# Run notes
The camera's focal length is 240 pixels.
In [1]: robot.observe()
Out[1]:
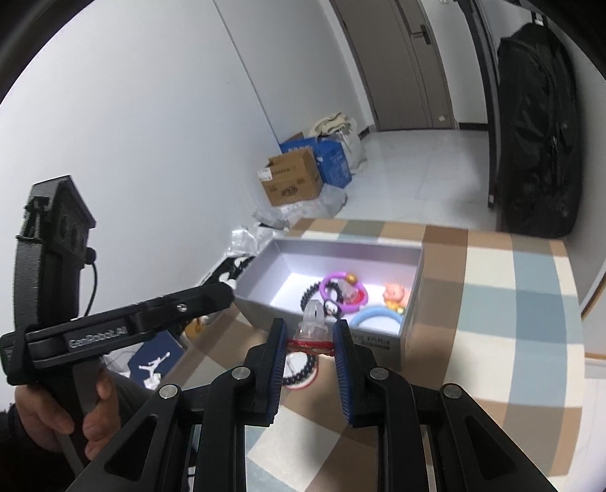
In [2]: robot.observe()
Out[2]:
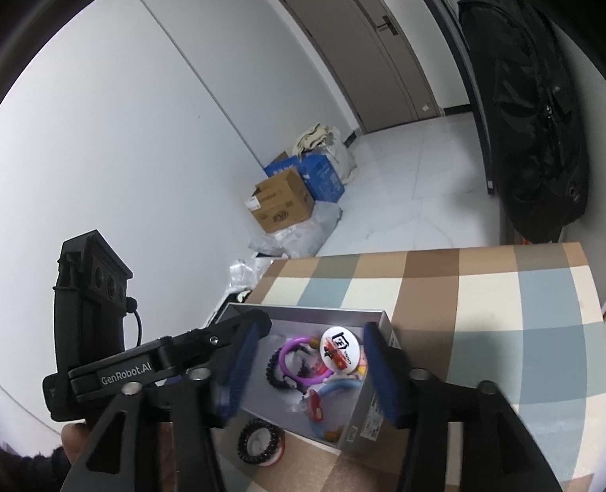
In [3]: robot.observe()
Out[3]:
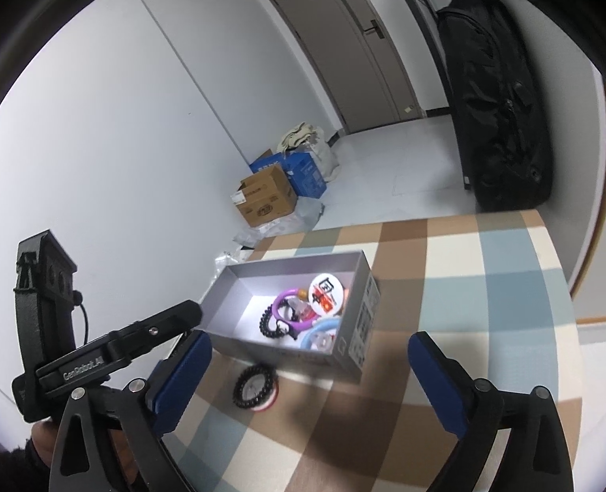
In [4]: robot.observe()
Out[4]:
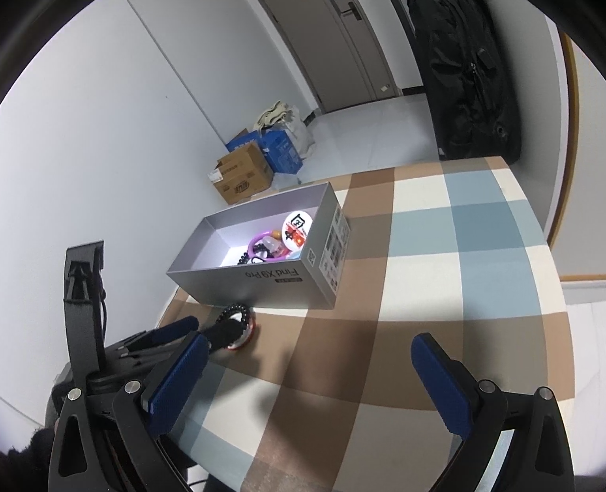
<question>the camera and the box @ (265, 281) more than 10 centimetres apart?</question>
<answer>Yes</answer>
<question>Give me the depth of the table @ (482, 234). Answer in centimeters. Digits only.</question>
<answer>16.9</answer>
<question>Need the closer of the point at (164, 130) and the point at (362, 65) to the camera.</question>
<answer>point at (164, 130)</answer>
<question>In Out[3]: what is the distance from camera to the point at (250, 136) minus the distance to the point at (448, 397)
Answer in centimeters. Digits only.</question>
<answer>133.8</answer>
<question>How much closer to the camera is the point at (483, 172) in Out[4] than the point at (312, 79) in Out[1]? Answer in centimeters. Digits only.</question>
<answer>131.8</answer>
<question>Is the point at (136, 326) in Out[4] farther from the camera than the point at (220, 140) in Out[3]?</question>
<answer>No</answer>
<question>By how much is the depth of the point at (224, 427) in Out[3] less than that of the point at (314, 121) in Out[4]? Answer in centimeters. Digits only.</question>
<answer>207.8</answer>
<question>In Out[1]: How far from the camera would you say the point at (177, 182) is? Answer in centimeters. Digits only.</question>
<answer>91.5</answer>
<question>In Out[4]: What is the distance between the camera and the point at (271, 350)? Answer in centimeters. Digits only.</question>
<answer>19.0</answer>
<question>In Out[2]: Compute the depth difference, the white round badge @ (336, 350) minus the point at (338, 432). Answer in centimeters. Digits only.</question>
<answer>4.3</answer>
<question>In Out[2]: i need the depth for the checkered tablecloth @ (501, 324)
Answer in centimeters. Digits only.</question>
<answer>14.1</answer>
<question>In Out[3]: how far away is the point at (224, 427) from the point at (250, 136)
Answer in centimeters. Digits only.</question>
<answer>151.4</answer>
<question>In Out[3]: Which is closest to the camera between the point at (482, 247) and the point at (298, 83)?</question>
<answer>point at (482, 247)</answer>
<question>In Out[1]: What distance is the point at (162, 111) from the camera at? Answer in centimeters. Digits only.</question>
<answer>78.7</answer>
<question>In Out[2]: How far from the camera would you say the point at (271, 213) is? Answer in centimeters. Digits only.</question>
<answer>116.2</answer>
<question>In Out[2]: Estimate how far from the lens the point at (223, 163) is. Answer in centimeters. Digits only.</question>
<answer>115.2</answer>
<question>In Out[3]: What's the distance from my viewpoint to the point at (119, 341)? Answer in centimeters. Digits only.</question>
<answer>8.8</answer>
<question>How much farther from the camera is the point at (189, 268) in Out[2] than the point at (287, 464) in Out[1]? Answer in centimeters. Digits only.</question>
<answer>85.0</answer>
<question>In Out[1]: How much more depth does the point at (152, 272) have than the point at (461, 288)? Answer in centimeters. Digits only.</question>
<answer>65.1</answer>
